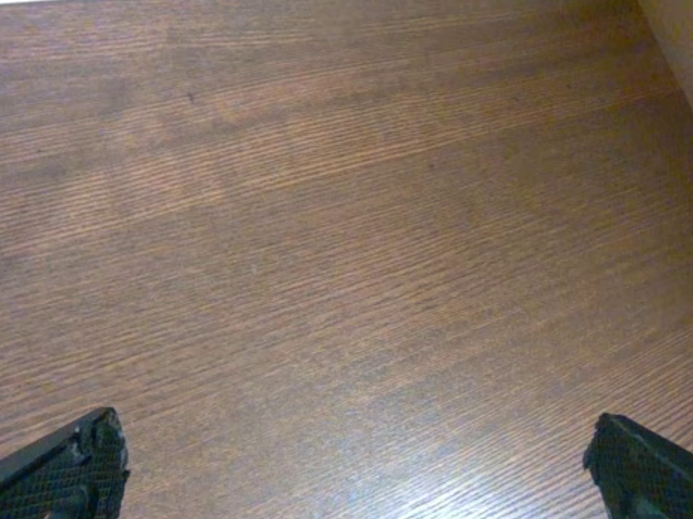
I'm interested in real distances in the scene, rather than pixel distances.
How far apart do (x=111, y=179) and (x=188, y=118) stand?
6.0cm

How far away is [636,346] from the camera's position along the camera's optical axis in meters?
0.352

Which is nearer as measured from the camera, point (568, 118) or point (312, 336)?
point (312, 336)

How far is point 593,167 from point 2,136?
41.0cm

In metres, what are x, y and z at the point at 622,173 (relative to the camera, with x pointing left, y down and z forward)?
(-0.229, -0.071, 0.395)

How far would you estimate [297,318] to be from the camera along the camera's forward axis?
28.8cm

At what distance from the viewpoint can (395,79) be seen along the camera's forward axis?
1.165 feet

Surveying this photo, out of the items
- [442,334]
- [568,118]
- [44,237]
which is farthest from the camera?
[568,118]

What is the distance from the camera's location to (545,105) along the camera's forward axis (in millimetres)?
392

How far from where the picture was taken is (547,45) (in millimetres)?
412

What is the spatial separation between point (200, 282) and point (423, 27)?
262 millimetres

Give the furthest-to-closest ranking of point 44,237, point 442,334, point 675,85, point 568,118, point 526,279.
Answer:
point 675,85, point 568,118, point 526,279, point 442,334, point 44,237

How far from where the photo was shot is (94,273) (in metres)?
0.264

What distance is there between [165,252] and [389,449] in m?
0.172

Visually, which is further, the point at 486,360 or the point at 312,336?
the point at 486,360

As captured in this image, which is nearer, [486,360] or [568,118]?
[486,360]

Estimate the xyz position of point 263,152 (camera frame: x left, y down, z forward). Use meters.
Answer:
(0.053, -0.068, 0.311)

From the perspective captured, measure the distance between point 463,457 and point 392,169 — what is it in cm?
19.2

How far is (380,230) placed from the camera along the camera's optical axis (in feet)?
1.046

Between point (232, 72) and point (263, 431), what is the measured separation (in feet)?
0.743

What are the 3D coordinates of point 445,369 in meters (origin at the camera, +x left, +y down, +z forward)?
(-0.063, 0.069, 0.305)

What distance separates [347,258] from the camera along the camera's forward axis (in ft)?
1.007

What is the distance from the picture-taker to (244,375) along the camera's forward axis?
0.890 feet
